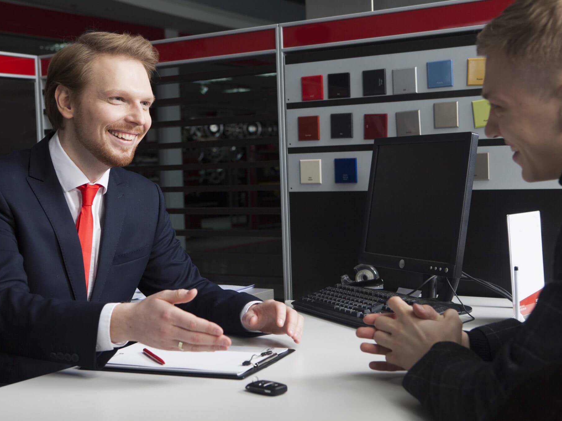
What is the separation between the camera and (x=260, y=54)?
101 inches

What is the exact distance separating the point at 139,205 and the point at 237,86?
43.8ft

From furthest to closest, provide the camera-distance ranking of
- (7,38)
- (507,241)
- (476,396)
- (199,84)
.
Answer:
(199,84), (7,38), (507,241), (476,396)

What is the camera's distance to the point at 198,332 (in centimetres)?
114

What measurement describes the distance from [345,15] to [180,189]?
137 centimetres

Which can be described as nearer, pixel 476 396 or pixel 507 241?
pixel 476 396

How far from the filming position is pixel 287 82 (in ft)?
8.21

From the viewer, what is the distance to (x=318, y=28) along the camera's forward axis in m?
2.42

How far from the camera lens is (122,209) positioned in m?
1.73

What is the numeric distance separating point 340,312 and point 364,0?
179 centimetres

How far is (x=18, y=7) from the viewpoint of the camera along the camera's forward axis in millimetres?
7008

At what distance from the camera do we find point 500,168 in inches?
82.8

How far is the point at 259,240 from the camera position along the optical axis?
32.4ft

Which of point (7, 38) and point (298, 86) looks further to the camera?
point (7, 38)

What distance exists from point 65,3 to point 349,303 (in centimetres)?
667

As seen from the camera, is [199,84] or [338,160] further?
[199,84]

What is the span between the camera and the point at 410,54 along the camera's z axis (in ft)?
7.39

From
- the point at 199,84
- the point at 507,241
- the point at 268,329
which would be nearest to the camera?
the point at 268,329

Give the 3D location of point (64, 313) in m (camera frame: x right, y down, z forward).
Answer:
(-0.44, 0.21, 1.21)

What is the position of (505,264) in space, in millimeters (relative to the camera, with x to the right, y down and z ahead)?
(790, 189, 2108)

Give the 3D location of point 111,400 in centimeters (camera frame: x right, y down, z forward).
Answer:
(-31, 34, 107)

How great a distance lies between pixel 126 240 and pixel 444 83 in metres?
1.27

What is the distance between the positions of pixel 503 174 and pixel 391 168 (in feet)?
1.40
